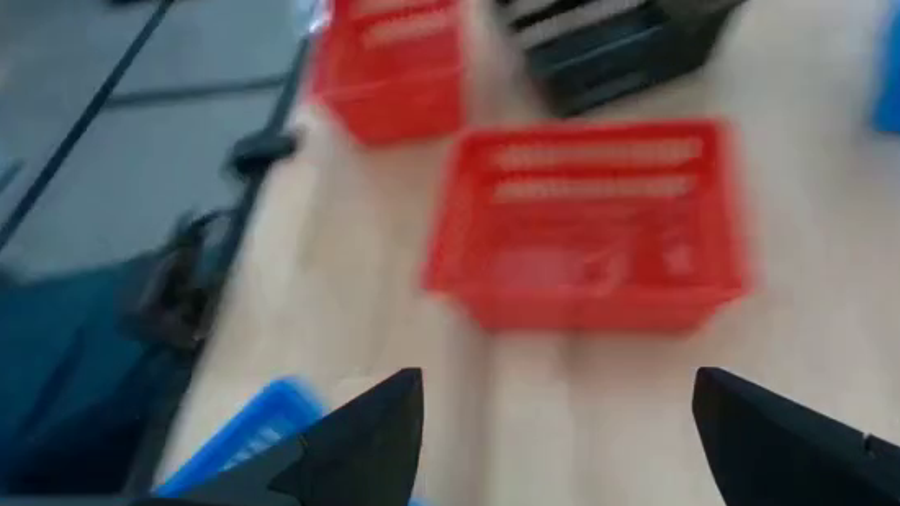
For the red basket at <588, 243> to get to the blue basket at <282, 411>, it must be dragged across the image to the left.
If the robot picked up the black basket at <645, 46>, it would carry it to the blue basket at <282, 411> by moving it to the left in the frame.
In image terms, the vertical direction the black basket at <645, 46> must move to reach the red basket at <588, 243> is down.
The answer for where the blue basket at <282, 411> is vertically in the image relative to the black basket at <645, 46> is down.
